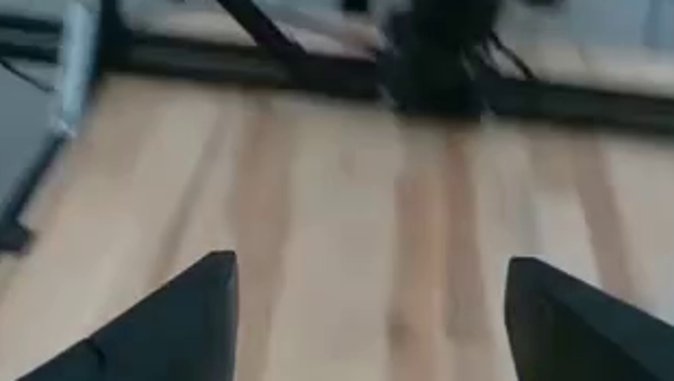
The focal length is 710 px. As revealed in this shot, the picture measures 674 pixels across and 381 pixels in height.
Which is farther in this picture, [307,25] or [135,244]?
[307,25]

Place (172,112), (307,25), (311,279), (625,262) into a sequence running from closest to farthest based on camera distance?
1. (311,279)
2. (625,262)
3. (172,112)
4. (307,25)

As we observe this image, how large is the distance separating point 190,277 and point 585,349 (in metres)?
0.05

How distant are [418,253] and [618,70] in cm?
39.4

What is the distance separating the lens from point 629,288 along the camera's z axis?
611 millimetres

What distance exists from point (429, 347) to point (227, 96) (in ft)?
1.16

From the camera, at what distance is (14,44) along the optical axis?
0.76m

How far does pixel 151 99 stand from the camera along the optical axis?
737 mm

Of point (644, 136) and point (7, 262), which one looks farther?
point (644, 136)

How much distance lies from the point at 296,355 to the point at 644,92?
1.726ft

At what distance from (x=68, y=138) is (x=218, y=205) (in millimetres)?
174

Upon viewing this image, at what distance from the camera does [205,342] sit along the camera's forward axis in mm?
86

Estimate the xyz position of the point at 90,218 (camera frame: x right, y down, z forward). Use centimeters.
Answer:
(-21.3, 2.4, 60.6)

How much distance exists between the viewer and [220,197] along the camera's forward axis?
64.4 centimetres

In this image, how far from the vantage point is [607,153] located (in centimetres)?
74.7

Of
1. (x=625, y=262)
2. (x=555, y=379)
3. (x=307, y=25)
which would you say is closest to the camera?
(x=555, y=379)

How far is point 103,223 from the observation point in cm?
60.4

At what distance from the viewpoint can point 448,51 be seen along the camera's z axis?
27.83 inches

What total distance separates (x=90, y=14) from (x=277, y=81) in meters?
0.20

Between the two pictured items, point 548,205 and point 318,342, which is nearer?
point 318,342

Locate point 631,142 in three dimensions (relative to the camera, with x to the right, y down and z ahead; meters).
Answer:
(0.312, -0.052, 0.764)

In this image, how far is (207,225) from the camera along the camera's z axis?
0.61 m

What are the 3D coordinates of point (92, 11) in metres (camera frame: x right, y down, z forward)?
(-0.245, -0.178, 0.693)
